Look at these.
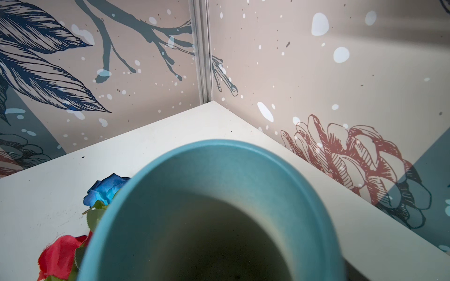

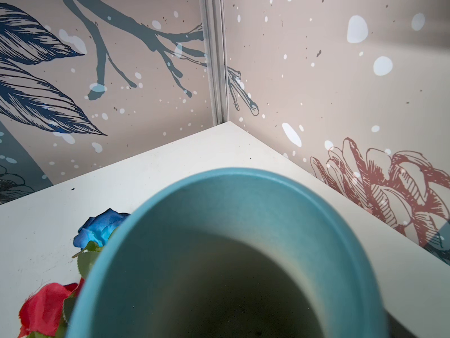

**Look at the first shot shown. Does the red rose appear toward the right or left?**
left

